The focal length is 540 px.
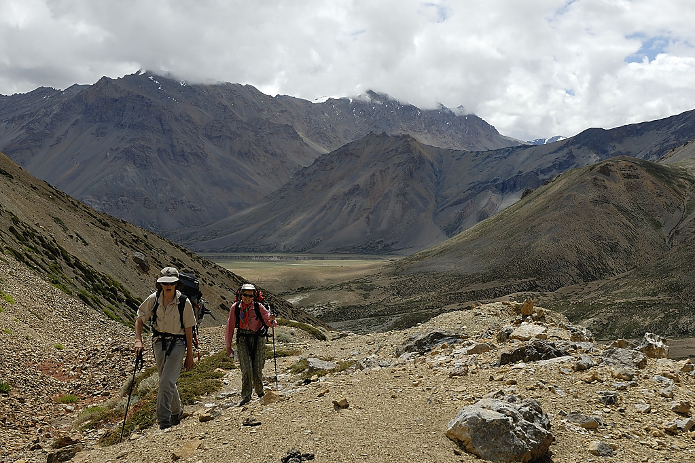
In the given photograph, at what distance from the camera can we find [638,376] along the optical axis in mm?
11461

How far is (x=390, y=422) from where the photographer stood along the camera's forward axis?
8.91 m

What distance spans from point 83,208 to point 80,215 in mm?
7706

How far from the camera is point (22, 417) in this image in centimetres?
1237

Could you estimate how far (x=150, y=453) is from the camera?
892cm

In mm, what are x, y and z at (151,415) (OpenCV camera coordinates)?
(-4161, 3909, 11484)

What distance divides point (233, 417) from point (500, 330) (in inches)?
342

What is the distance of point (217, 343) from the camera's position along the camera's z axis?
1998 centimetres

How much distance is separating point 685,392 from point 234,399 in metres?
9.70

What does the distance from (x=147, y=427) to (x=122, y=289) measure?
27691 mm

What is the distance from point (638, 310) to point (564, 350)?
7628 cm

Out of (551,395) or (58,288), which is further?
(58,288)

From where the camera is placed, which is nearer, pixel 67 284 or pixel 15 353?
pixel 15 353

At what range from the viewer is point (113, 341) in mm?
19156

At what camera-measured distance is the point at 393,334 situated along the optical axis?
1981cm

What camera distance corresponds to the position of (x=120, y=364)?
1697cm

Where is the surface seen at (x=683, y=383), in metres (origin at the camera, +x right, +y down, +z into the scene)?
(7.03, 3.20, 11.36)

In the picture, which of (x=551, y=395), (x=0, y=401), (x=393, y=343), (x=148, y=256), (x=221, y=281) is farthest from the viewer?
(x=221, y=281)

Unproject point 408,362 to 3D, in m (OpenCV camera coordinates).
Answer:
(1.58, 3.40, 14.02)

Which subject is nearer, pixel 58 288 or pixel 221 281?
pixel 58 288

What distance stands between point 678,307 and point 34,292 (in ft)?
270

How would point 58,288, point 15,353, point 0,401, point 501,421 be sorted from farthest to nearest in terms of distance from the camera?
point 58,288, point 15,353, point 0,401, point 501,421

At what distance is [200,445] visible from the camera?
8.83 m
